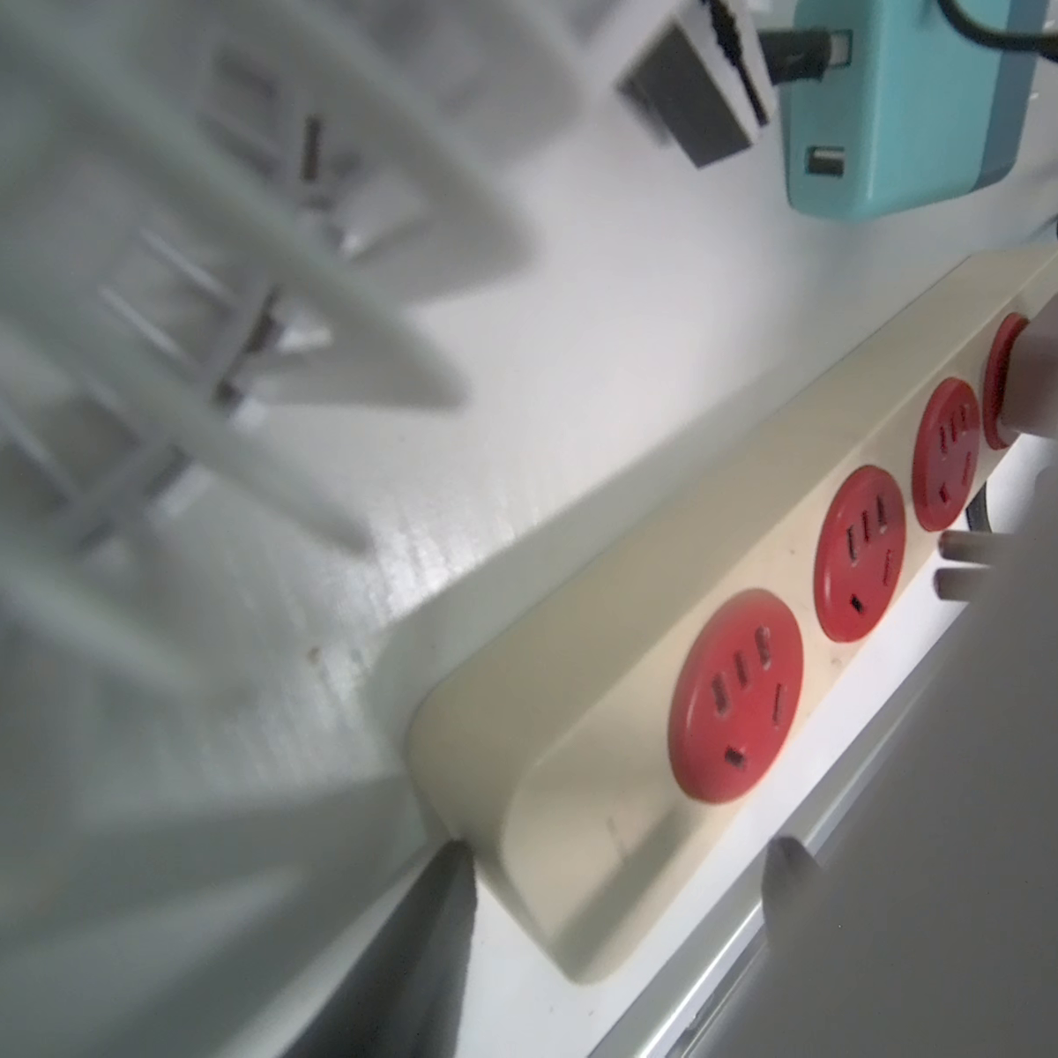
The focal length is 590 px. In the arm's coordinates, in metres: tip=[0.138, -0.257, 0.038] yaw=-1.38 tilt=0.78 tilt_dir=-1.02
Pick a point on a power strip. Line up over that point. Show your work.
Power strip: pixel (592, 743)
Going straight down, the gripper lands at: (618, 860)
Gap right in the picture ≈ -0.005 m
Gap up in the picture ≈ 0.021 m
Picture right, in the arm's axes = (cos(yaw), sin(yaw)) = (cos(-1.38), sin(-1.38)) = (0.190, -0.982)
Picture up, in the arm's axes = (-sin(yaw), cos(yaw)) = (0.982, 0.190)
Move = gap right · picture right + gap up · picture up = -0.005 · (0.190, -0.982) + 0.021 · (0.982, 0.190) = (0.020, 0.009) m
Target = tip + move = (0.138, -0.257) + (0.020, 0.009) = (0.158, -0.248) m
Distance to move = √(0.020² + 0.009²) = 0.022 m
Lined up already (within 0.02 m)? 0.022 ≥ 0.02, so no
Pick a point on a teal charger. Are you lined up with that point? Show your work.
Teal charger: pixel (904, 134)
Going straight down, the gripper lands at: (618, 860)
Gap right in the picture ≈ 0.076 m
Gap up in the picture ≈ 0.116 m
Picture right, in the arm's axes = (cos(yaw), sin(yaw)) = (cos(-1.38), sin(-1.38)) = (0.190, -0.982)
Picture up, in the arm's axes = (-sin(yaw), cos(yaw)) = (0.982, 0.190)
Move = gap right · picture right + gap up · picture up = 0.076 · (0.190, -0.982) + 0.116 · (0.982, 0.190) = (0.128, -0.053) m
Target = tip + move = (0.138, -0.257) + (0.128, -0.053) = (0.266, -0.310) m
Distance to move = √(0.128² + (-0.053)²) = 0.139 m
Lined up (within 0.02 m)? 0.139 ≥ 0.02, so no
